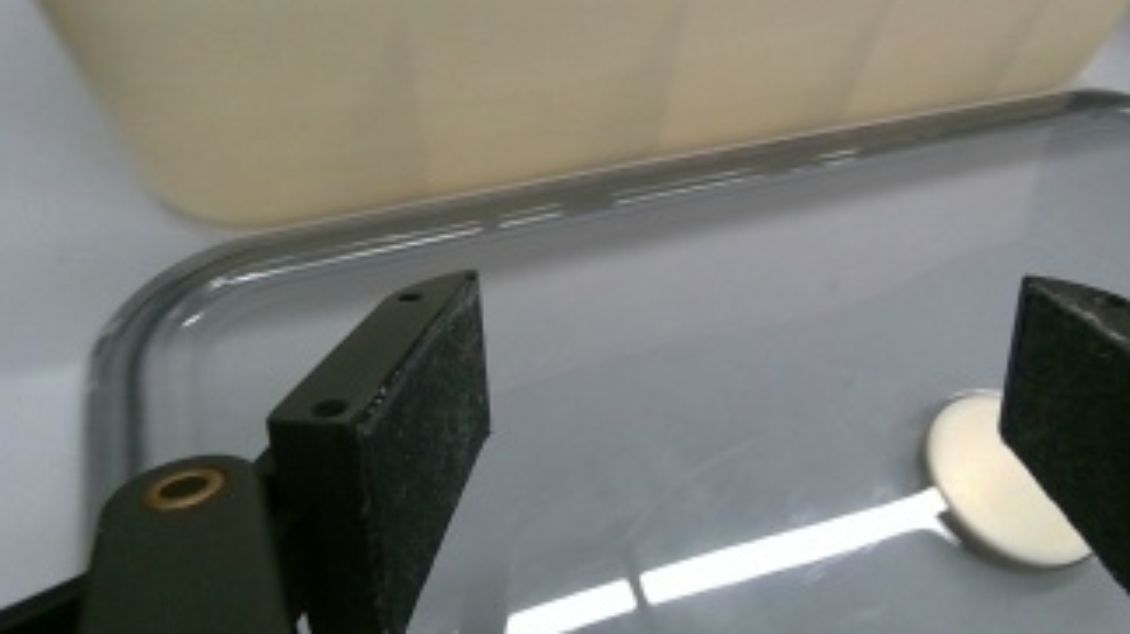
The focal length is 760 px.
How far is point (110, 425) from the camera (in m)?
0.132
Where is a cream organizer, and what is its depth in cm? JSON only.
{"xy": [599, 36], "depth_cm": 16.0}
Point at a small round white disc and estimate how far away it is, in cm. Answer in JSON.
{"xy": [984, 488], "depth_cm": 14.4}
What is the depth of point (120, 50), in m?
0.130
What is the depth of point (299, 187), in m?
0.159
